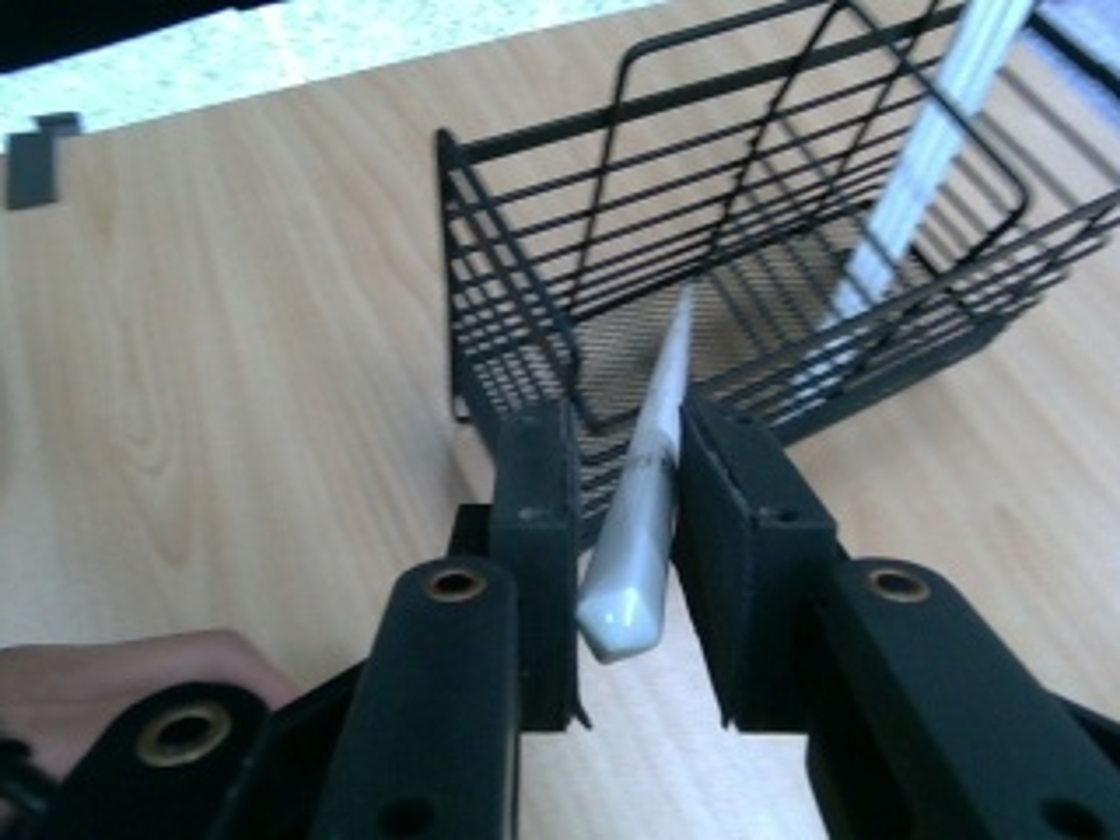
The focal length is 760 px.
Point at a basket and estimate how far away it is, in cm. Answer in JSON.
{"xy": [754, 232], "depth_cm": 34.6}
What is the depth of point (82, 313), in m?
0.31
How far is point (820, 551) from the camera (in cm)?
7.4
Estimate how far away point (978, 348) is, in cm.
30.4
